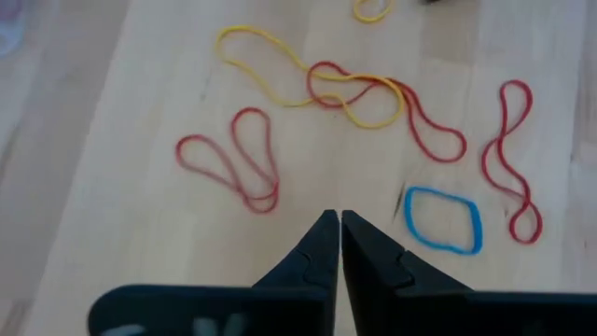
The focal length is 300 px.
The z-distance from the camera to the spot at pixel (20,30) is 8.8 inches.
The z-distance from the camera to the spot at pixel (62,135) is 8.6 inches.
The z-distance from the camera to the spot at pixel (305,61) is 9.4 inches.
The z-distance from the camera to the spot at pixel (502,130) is 9.6 inches.
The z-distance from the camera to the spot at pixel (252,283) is 8.5 inches.
